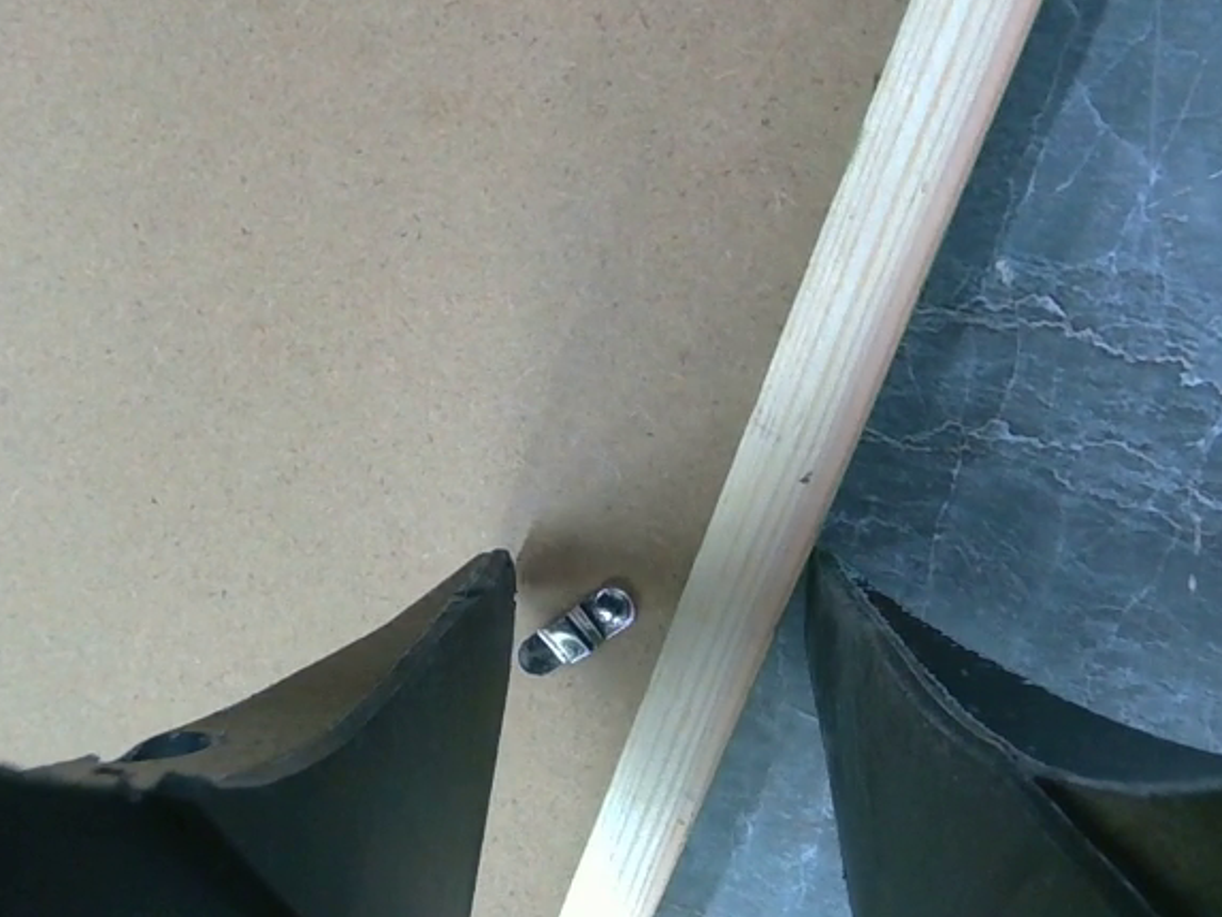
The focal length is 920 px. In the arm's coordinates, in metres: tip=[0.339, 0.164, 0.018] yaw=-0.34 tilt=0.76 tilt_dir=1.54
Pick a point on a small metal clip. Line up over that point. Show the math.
Small metal clip: at (604, 615)
Spot straight below the gripper: (662, 565)
Offset right in the picture ≈ -0.010 m
Offset up in the picture ≈ -0.009 m
Picture right, in the arm's axes = (cos(yaw), sin(yaw)) = (cos(-0.34), sin(-0.34)) = (0.943, -0.333)
Picture up, in the arm's axes = (-sin(yaw), cos(yaw)) = (0.333, 0.943)
Move = offset right × picture right + offset up × picture up = -0.010 × (0.943, -0.333) + (-0.009) × (0.333, 0.943) = (-0.012, -0.005) m
Target = tip + move = (0.339, 0.164) + (-0.012, -0.005) = (0.327, 0.159) m
Distance to move = √((-0.012)² + (-0.005)²) = 0.013 m
Lined up before moving (within 0.02 m)? 0.013 < 0.02, so yes
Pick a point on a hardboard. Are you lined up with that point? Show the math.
Hardboard: at (288, 246)
Spot straight below the gripper: (662, 565)
Offset right in the picture ≈ -0.065 m
Offset up in the picture ≈ 0.052 m
Picture right, in the arm's axes = (cos(yaw), sin(yaw)) = (cos(-0.34), sin(-0.34)) = (0.943, -0.333)
Picture up, in the arm's axes = (-sin(yaw), cos(yaw)) = (0.333, 0.943)
Move = offset right × picture right + offset up × picture up = -0.065 × (0.943, -0.333) + 0.052 × (0.333, 0.943) = (-0.044, 0.071) m
Target = tip + move = (0.339, 0.164) + (-0.044, 0.071) = (0.295, 0.235) m
Distance to move = √((-0.044)² + 0.071²) = 0.084 m
Lined up (within 0.02 m)? 0.084 ≥ 0.02, so no
